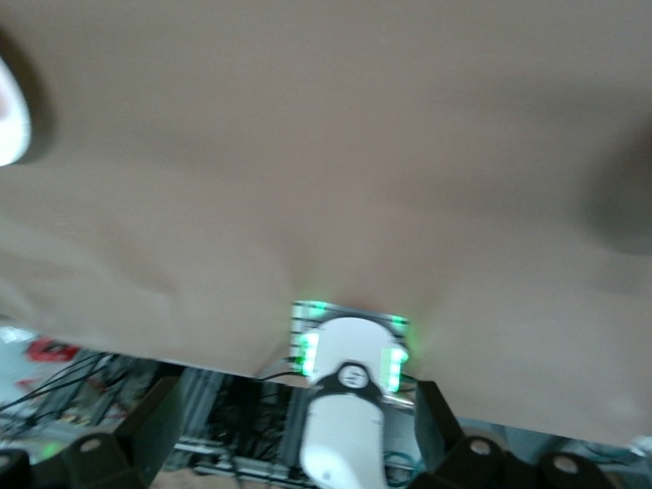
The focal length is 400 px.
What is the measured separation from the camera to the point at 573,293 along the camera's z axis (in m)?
0.577

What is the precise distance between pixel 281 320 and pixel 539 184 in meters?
0.462

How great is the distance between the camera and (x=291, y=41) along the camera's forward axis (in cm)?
42.6

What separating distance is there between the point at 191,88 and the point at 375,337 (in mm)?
464

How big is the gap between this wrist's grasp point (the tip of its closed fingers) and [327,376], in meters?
0.455

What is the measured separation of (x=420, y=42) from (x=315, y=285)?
0.383 meters

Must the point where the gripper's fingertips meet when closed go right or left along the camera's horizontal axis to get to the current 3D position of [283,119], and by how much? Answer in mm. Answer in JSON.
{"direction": "left", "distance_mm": 44}

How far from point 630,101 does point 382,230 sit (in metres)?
0.312

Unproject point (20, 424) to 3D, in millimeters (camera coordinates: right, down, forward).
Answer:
(-989, 573, 1257)

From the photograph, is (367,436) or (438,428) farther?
(367,436)

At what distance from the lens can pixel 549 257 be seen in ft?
1.788

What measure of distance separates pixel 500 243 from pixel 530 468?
0.482 m

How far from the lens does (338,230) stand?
22.44 inches

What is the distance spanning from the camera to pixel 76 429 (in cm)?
129.6

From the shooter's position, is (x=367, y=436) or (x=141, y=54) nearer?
(x=141, y=54)

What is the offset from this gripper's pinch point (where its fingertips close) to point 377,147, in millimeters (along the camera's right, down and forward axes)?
(71, -182, 322)

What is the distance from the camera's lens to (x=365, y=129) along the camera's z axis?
47.4 cm

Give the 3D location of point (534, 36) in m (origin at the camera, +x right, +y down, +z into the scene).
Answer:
(0.206, -0.210, 0.390)

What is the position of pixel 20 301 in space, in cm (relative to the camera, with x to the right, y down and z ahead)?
(-62.6, 11.2, 79.4)

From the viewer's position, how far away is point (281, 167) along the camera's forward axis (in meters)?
0.522

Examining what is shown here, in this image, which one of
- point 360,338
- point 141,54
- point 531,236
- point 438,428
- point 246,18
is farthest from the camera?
point 360,338

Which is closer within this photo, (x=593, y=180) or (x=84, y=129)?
(x=593, y=180)

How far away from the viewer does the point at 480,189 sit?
1.639ft

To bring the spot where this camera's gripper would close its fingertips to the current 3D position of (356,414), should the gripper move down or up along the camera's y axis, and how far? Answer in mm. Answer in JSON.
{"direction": "down", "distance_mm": 177}

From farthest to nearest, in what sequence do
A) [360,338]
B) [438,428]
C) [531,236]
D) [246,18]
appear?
[360,338] → [531,236] → [246,18] → [438,428]

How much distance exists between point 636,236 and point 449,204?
24.4 centimetres

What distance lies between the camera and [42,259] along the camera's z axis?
2.318ft
